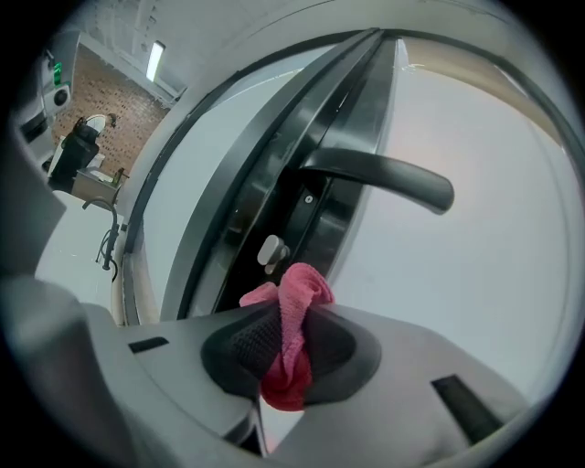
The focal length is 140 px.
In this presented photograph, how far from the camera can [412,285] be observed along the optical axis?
0.390 feet

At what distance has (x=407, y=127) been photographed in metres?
0.16

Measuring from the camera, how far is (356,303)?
0.14 meters

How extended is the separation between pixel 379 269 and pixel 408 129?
0.23 metres

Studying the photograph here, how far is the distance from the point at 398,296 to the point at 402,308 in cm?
1.9

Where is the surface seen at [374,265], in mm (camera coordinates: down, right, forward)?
(39, 89, 140)

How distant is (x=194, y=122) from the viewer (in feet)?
3.30

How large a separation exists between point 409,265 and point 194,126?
168.7cm

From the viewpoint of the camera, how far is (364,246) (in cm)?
14.9

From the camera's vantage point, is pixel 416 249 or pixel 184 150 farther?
pixel 184 150

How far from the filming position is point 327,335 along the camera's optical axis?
74mm

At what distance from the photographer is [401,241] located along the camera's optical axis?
0.14m

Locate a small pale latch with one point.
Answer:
(269,249)

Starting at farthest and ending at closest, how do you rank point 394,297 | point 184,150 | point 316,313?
point 184,150
point 394,297
point 316,313

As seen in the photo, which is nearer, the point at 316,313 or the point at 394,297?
the point at 316,313

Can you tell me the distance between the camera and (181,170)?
0.59 m

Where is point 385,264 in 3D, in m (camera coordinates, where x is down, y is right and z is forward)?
(0.037, 0.101, 0.136)

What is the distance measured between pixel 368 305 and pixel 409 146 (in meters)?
0.23
